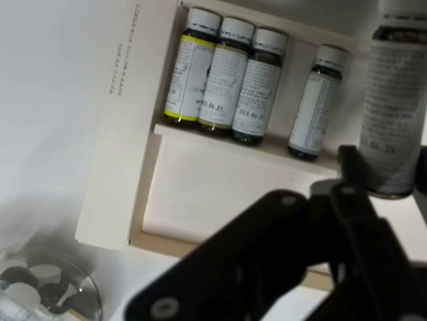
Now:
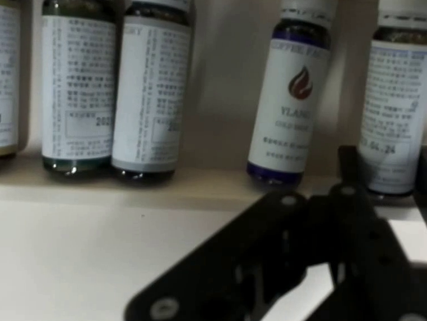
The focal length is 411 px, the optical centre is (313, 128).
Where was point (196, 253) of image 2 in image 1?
on the gripper
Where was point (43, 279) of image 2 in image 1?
[238, 202]
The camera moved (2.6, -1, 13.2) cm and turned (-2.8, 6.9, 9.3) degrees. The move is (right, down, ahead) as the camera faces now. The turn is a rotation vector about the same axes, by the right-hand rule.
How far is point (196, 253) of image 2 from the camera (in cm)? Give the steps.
Same point in image 1: it moves with the camera, so can't triangulate
Depth ~ 9.7 cm
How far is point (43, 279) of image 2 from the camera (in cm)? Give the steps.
Same point in image 1: (238, 202)
Lens distortion: small
Corrected for the turn = (238, 202) rotated by (2.8, -6.9, -9.3) degrees = (198, 199)
Disparity in x = 198 - 43 = 155 px
Pixels from centre = 198 - 313 = -115 px
Depth = (focal length * move right - pixels from centre * move ahead) / disparity = (411 * 2.6 - (-115) * 13.2) / 155 = (1068.6 - (-1518)) / 155 = 2586.6 / 155 = 16.7 cm
